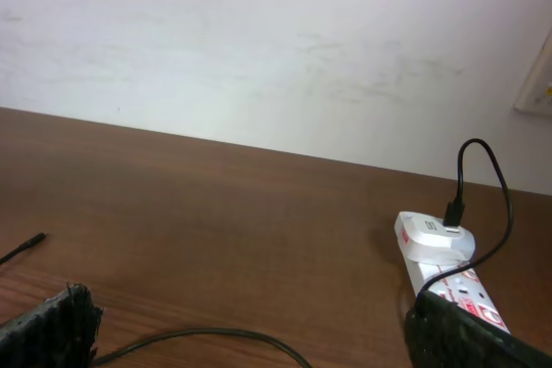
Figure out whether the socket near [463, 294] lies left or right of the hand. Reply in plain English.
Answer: Right for the socket near [463, 294].
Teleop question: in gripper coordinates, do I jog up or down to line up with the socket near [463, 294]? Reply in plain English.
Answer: It's down in the gripper's frame.
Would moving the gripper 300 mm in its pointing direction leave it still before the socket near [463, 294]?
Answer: No.
